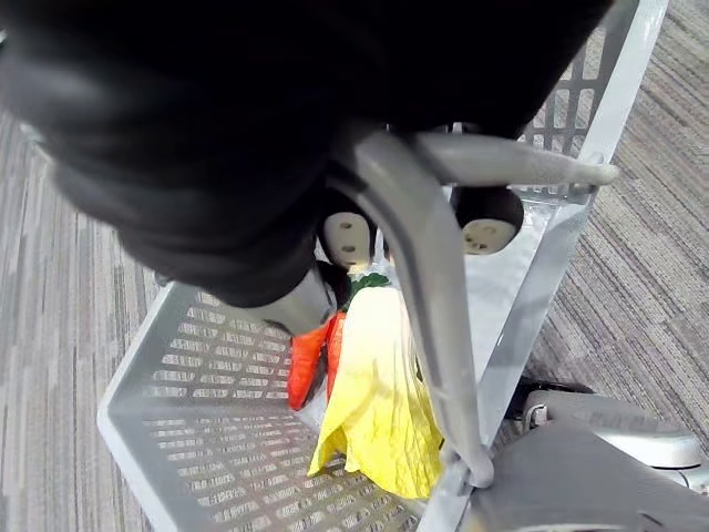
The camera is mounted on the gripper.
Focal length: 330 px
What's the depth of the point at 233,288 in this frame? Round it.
7 cm

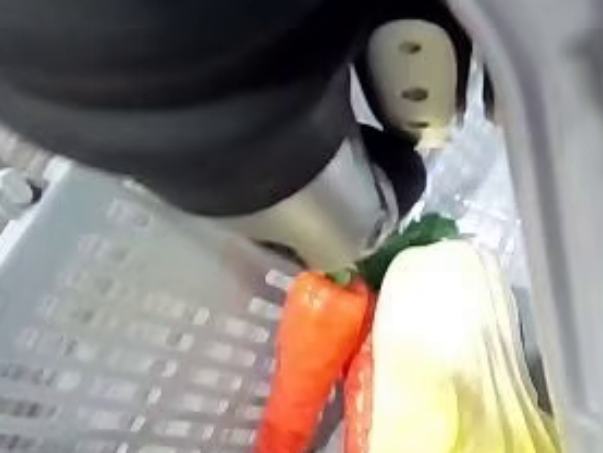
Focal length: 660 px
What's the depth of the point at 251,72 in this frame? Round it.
6 cm

